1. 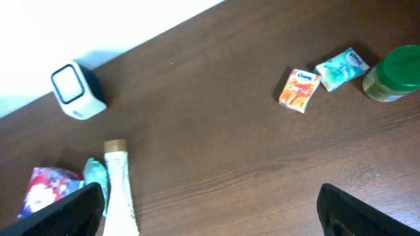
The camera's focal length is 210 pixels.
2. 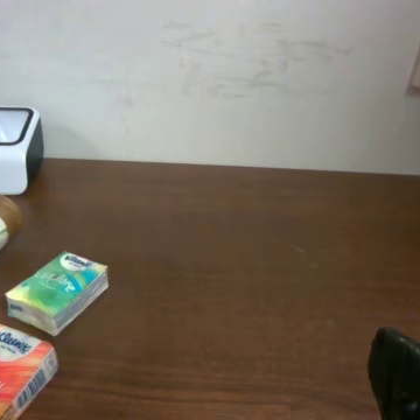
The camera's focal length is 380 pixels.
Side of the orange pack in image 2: left.
